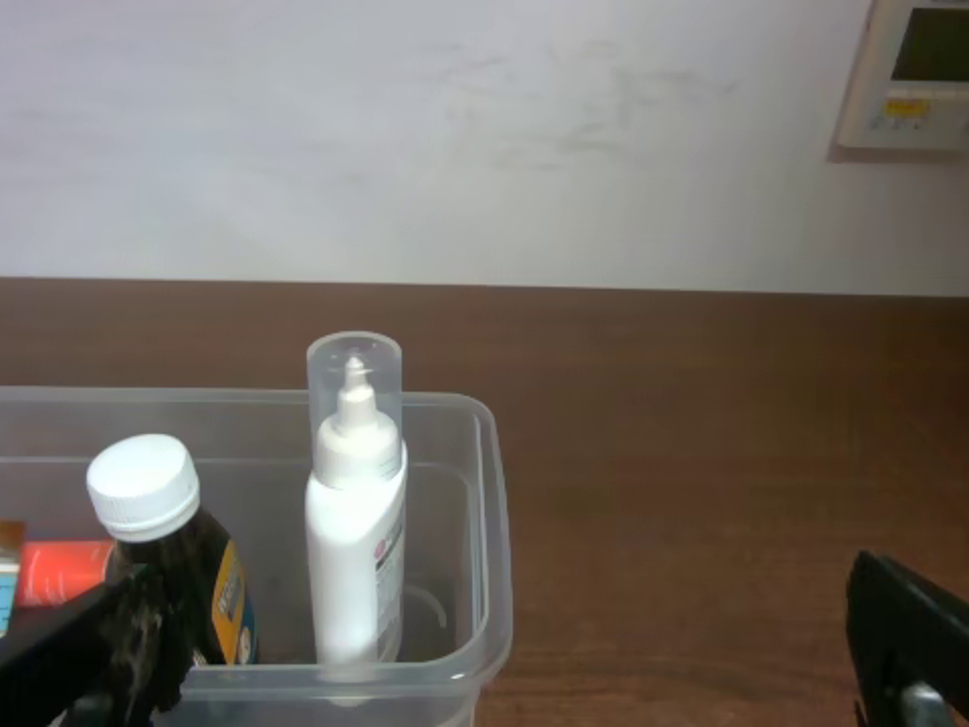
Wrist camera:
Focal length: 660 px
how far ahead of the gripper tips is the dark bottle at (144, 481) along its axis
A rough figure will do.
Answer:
About 4 inches.
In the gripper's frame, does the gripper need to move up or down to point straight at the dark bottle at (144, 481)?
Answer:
Down.
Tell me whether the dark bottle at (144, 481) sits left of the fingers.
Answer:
Yes.
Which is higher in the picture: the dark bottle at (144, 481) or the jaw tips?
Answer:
The dark bottle at (144, 481).
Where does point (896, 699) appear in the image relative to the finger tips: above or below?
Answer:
Below.
